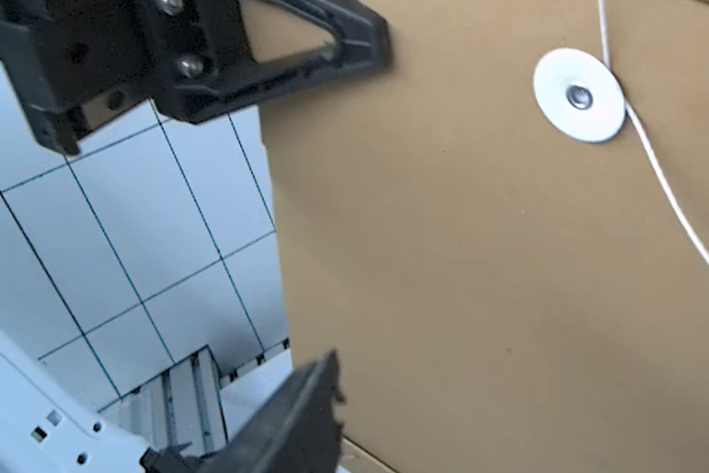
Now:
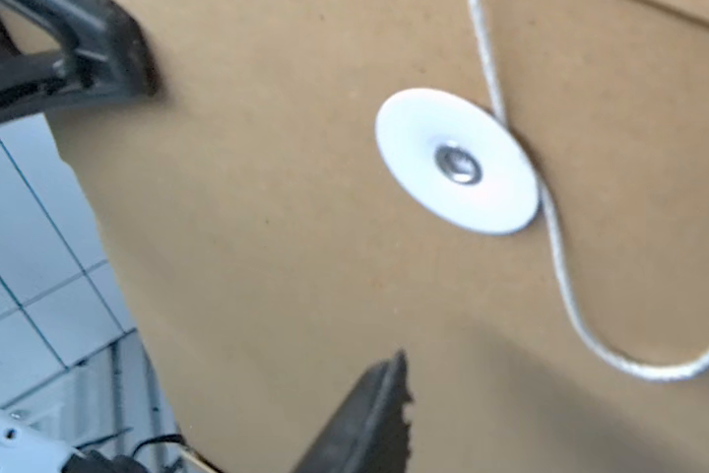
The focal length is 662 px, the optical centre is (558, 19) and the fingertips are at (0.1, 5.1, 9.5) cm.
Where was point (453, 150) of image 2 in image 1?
[578, 88]
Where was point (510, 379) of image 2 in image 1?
[600, 265]
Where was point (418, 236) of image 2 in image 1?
[547, 149]
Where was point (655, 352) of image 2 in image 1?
[701, 228]
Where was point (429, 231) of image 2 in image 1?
[555, 144]
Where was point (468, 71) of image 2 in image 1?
[592, 38]
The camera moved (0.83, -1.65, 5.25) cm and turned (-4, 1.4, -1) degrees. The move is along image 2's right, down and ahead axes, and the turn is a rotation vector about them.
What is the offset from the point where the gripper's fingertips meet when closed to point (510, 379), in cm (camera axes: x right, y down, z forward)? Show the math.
In image 1: (600, 265)
Lens distortion: small
Without the rotation = (600, 265) rotated by (4, -1.4, 1) degrees = (579, 214)
Shift in y = 214 - 379 = -165 px
Pixels from centre = 214 - 19 = 195 px
Depth = (focal length * move down - pixels from centre * move ahead) / shift = (662 * (-1.65) - 195 * 5.25) / (-165) = (-1092.3 - 1023.75) / (-165) = -2116.05 / (-165) = 12.8 cm
Right of the camera: about -0.9 cm
Down from the camera: about 6.5 cm
Offset = (right, down, depth) - fingertips = (-0.9, 6.5, 12.8) - (0.1, 5.1, 9.5) = (-1.0, 1.4, 3.3) cm
Between the fingers? no
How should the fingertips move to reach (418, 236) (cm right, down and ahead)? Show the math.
In image 1: (547, 149)
Lens distortion: small
Without the rotation = (547, 149) rotated by (4, -1.4, 1) degrees = (529, 101)
Shift in y = 101 - 236 = -135 px
Pixels from centre = 101 - 19 = 82 px
Depth = (focal length * move down - pixels from centre * move ahead) / shift = (662 * (-1.65) - 82 * 5.25) / (-135) = (-1092.3 - 430.5) / (-135) = -1522.8 / (-135) = 11.3 cm
Right of the camera: about -2.4 cm
Down from the camera: about 3.4 cm
Offset = (right, down, depth) - fingertips = (-2.4, 3.4, 11.3) - (0.1, 5.1, 9.5) = (-2.5, -1.7, 1.8) cm
Between the fingers? no
